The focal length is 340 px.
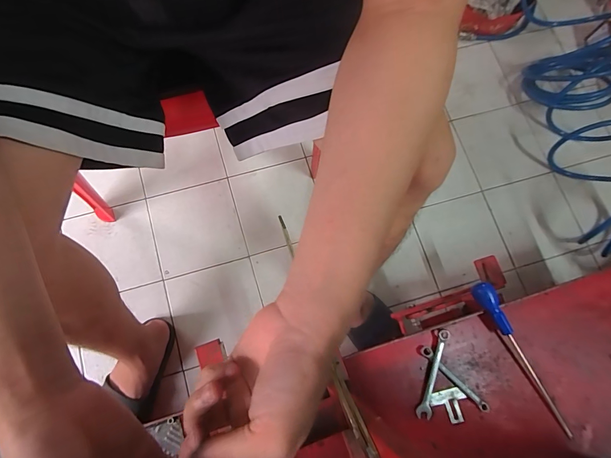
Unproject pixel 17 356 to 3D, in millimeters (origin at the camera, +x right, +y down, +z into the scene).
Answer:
(-188, 83, 205)

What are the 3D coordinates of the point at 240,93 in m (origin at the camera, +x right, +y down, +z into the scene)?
(-0.078, -0.159, 0.396)

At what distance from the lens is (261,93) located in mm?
377

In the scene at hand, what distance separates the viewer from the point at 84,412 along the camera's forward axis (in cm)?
21.4

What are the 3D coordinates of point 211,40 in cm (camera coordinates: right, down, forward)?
(-10.1, -19.8, 35.3)

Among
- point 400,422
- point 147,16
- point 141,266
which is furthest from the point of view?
point 141,266

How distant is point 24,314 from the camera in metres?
0.219

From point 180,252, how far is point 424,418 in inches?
22.50

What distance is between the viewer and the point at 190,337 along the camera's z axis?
72.2cm

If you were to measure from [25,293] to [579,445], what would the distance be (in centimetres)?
78.8

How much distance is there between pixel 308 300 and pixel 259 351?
0.048m

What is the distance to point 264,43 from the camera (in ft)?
1.131

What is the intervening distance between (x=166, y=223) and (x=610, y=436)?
0.900 meters

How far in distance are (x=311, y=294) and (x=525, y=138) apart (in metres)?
0.929

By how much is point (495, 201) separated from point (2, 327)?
3.099 feet

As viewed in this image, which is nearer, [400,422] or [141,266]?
[400,422]

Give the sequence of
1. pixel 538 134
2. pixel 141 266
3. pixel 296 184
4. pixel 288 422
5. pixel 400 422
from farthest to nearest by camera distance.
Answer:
pixel 538 134
pixel 296 184
pixel 141 266
pixel 400 422
pixel 288 422

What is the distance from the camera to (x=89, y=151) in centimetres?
34.2

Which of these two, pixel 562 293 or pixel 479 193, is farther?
pixel 479 193

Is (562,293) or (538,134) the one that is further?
(538,134)

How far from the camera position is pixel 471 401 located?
0.588 meters

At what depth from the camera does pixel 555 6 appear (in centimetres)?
102.5

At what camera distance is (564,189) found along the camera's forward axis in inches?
35.37
